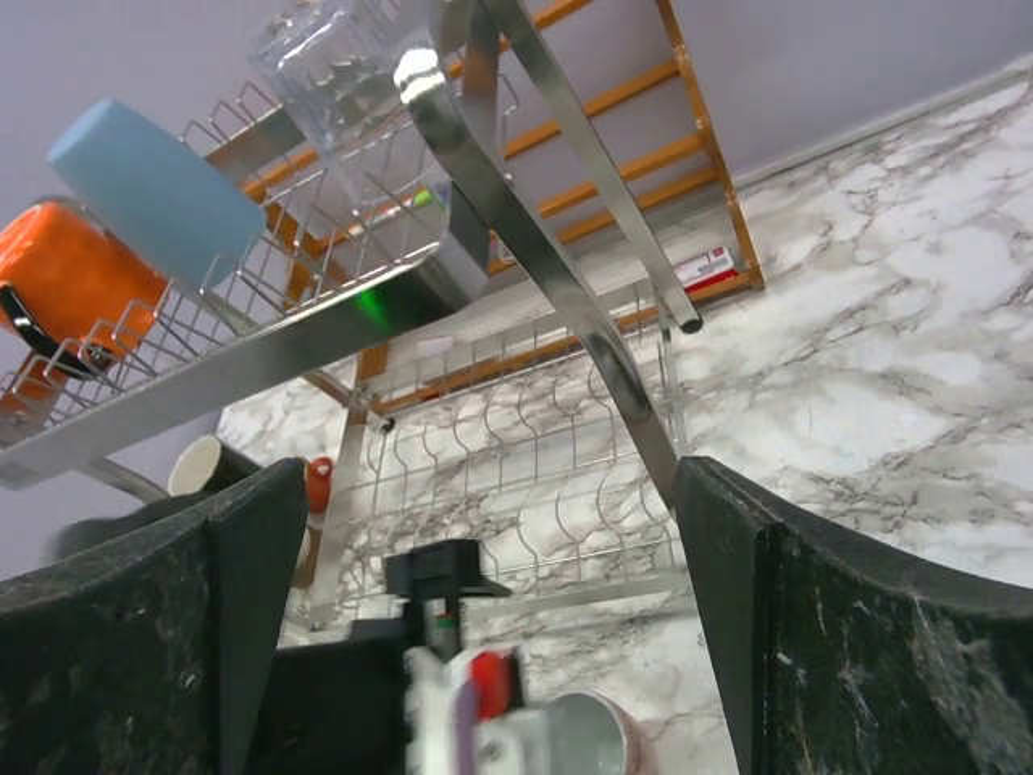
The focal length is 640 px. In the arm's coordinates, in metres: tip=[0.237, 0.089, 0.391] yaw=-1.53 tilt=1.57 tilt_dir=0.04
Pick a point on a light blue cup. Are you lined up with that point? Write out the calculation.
Light blue cup: at (155, 194)
Spot straight below the gripper: (801, 739)
Error right in the picture ≈ -0.214 m
Error up in the picture ≈ 0.241 m
Picture right, in the arm's axes = (cos(yaw), sin(yaw)) = (cos(-1.53), sin(-1.53)) = (0.041, -0.999)
Picture up, in the arm's axes = (-sin(yaw), cos(yaw)) = (0.999, 0.041)
Move = error right × picture right + error up × picture up = -0.214 × (0.041, -0.999) + 0.241 × (0.999, 0.041) = (0.232, 0.224) m
Goal = tip + move = (0.237, 0.089) + (0.232, 0.224) = (0.469, 0.313) m
Length of the move = √(0.232² + 0.224²) = 0.322 m
Lined up (within 0.02 m)? 0.322 ≥ 0.02, so no
